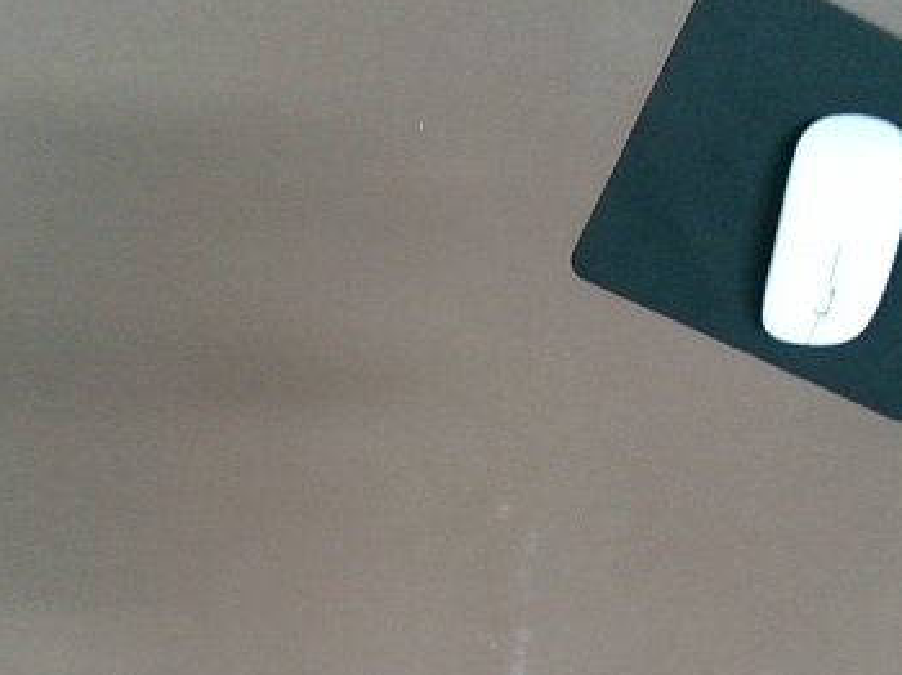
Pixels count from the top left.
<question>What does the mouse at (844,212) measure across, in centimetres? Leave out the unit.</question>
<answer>5.9</answer>
